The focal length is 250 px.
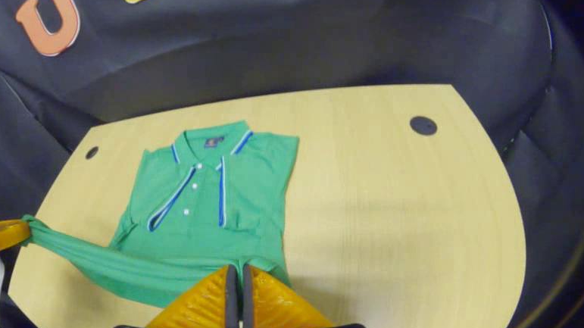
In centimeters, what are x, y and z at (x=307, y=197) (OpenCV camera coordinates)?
(2.4, 5.5, 35.3)

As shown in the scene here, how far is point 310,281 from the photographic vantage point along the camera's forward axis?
0.266 metres

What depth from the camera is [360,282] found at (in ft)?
0.835

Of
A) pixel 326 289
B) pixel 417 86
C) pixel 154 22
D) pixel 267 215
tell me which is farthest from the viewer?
pixel 417 86

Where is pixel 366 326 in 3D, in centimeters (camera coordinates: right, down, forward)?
(10.2, 20.9, 21.4)

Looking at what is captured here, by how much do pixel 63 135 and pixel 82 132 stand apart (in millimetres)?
113

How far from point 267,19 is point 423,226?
1.527 feet

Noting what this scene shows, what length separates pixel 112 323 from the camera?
0.214m

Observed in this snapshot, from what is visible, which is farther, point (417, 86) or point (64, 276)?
point (417, 86)

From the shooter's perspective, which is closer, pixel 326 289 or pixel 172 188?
pixel 326 289

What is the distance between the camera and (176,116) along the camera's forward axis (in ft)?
1.896

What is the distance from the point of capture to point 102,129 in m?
0.629

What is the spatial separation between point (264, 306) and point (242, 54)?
1.650 ft

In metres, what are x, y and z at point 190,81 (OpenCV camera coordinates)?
(-0.236, -0.229, 0.518)

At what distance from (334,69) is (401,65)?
0.501 feet

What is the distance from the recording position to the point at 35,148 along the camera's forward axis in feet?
1.769

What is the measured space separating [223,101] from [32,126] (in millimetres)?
769

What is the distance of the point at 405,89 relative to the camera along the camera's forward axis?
488 mm

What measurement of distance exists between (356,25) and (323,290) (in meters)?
0.488

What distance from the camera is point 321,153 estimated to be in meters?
0.408

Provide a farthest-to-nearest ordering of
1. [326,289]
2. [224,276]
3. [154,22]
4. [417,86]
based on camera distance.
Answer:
[417,86] > [154,22] > [326,289] > [224,276]

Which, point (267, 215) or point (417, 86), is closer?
point (267, 215)

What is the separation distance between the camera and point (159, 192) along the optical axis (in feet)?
1.278
